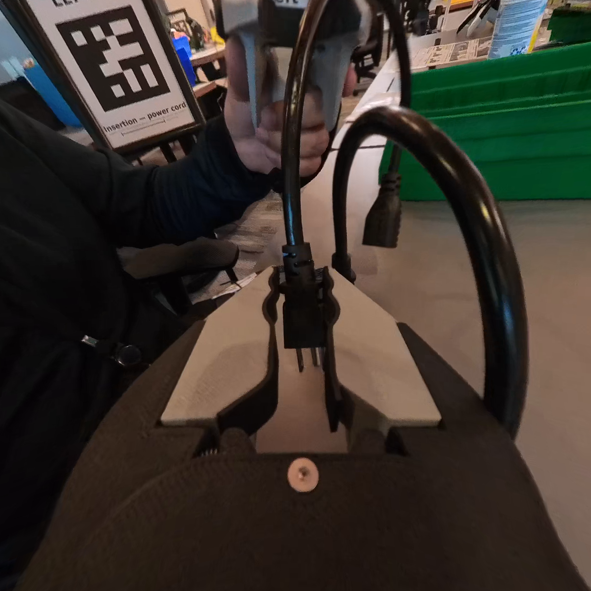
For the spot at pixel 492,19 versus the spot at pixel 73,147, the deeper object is the spot at pixel 492,19.
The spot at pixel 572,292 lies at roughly 8.6 inches from the camera.
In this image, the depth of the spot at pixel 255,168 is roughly 11.5 inches.
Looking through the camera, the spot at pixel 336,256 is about 7.7 inches away.
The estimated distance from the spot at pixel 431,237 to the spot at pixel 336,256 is 6.7 inches.
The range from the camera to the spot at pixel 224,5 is 5.3 inches.
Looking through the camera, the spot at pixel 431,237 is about 11.9 inches away.
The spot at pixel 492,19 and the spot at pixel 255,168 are 51.8 inches apart.
